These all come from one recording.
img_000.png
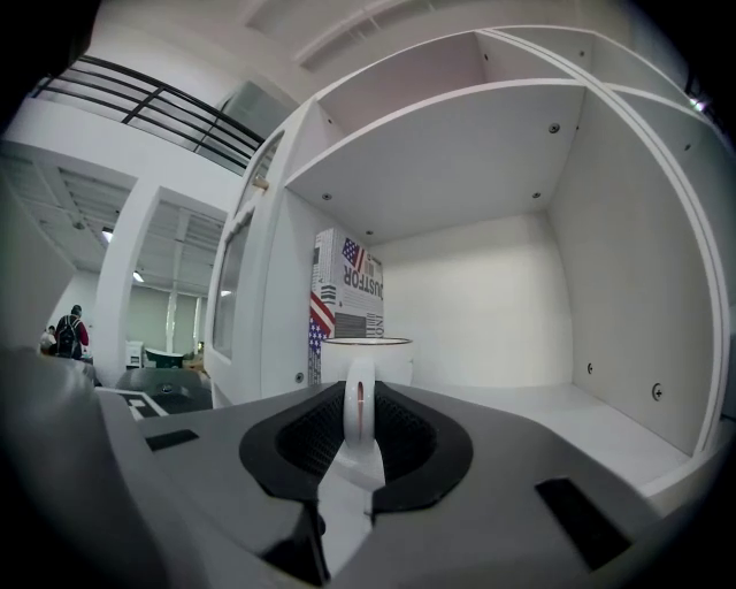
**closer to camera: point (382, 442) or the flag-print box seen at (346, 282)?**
point (382, 442)

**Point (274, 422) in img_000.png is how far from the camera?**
approximately 6 cm

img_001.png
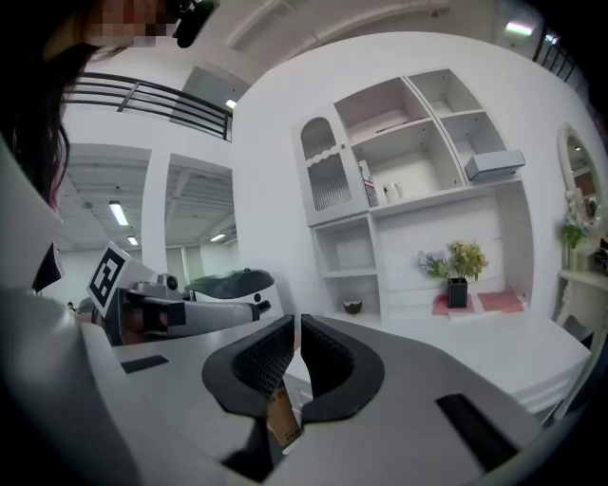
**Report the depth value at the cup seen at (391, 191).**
approximately 53 cm

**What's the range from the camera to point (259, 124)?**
approximately 130 cm

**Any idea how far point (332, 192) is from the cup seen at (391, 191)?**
approximately 26 cm

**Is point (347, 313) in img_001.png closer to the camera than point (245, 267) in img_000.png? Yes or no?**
no

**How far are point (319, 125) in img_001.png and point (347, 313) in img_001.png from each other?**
approximately 103 cm

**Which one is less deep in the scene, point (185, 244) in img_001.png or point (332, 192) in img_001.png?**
point (332, 192) in img_001.png

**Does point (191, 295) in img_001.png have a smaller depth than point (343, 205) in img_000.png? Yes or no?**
no

